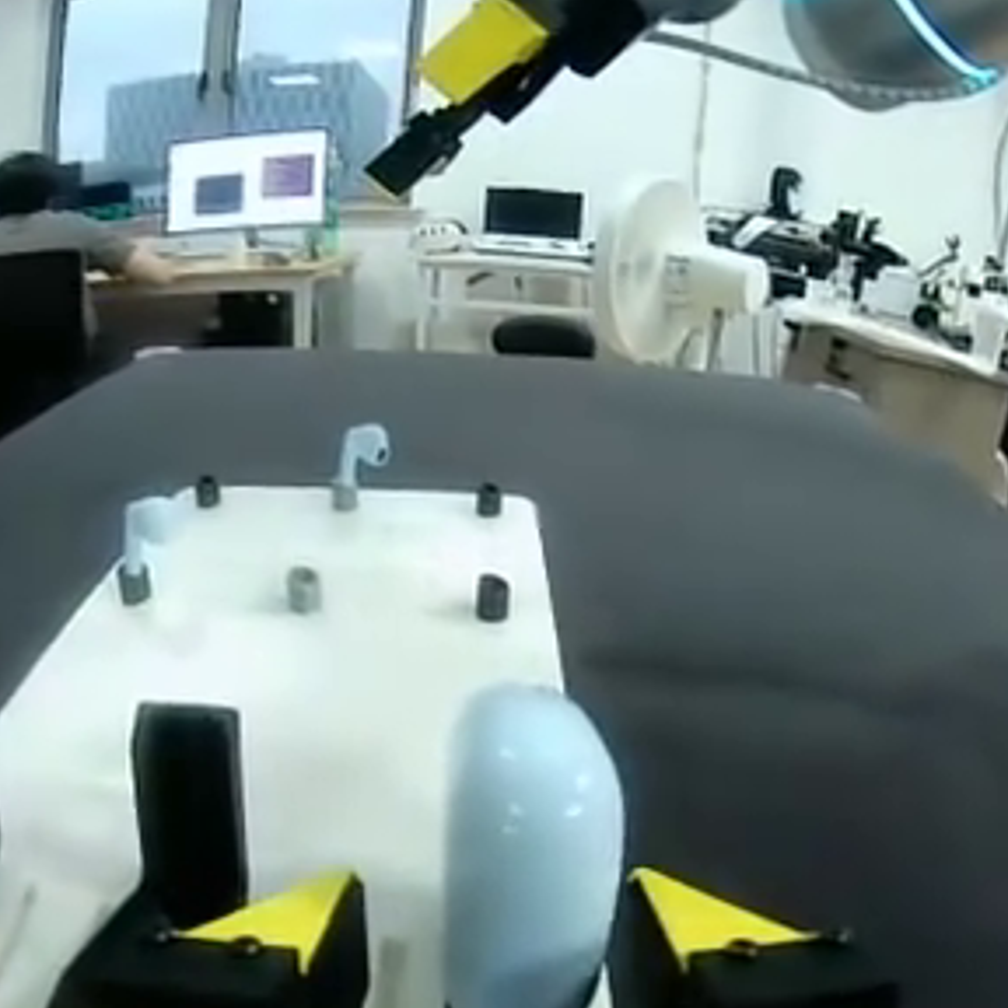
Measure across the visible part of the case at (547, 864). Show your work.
Real size ≈ 2.2 cm
Edge pixels: (442, 864), (621, 864)
Size in the image = 621 - 442 = 179 px
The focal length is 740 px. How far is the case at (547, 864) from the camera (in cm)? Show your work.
Distance = focal length · real size / size in the image = 740 · 2.2 / 179 = 9.1 cm
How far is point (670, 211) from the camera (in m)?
1.080
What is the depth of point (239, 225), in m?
2.079
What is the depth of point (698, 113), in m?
2.185
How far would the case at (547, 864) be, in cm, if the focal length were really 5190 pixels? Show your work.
Distance = focal length · real size / size in the image = 5190 · 2.2 / 179 = 63.8 cm
